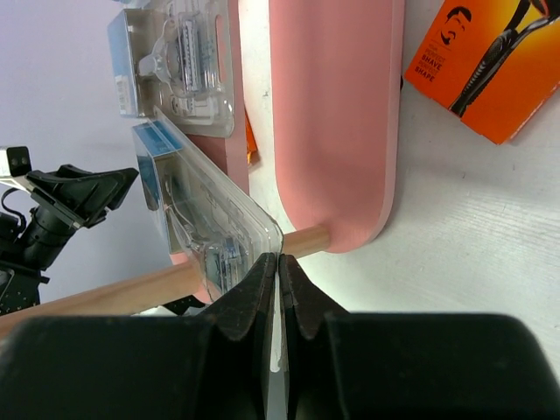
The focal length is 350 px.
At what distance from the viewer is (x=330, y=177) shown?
0.382 meters

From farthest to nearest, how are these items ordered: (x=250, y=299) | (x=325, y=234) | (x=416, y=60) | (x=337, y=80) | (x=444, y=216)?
(x=325, y=234) → (x=337, y=80) → (x=444, y=216) → (x=416, y=60) → (x=250, y=299)

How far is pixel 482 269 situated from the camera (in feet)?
0.958

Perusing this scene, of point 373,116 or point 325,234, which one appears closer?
point 373,116

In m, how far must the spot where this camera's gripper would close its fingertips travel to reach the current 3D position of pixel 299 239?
0.233

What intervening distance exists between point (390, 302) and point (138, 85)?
0.331 m

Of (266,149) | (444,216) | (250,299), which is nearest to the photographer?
(250,299)

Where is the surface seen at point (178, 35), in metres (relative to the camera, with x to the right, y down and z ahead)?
(-0.062, -0.108, 0.213)

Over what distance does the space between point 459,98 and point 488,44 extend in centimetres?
3.9

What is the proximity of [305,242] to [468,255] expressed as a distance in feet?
0.522

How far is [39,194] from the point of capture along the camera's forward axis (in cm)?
45.4

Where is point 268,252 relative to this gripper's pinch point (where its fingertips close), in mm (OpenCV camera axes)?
(-1, 0, -3)

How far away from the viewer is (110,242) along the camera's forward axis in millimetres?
862

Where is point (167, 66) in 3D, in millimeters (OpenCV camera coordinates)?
(-73, -94, 227)

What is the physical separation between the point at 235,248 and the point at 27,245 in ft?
1.501

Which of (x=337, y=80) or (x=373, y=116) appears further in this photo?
(x=337, y=80)

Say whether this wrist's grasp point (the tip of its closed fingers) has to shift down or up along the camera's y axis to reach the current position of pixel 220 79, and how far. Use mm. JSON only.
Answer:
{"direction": "up", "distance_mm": 96}

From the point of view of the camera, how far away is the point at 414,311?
1.171 feet

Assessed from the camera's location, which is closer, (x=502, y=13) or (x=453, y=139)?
(x=502, y=13)

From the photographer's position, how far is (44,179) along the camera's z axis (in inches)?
17.63

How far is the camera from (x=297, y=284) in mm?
100

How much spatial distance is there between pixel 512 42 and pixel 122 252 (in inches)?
35.20

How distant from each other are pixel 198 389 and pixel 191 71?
0.680 ft

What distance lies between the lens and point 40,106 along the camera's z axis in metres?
0.702

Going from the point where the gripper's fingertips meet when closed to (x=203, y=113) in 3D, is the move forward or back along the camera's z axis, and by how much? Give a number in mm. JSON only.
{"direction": "forward", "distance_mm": 76}

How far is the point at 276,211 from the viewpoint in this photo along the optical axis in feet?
1.754

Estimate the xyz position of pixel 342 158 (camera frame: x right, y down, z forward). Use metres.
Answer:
(0.067, -0.052, 0.361)
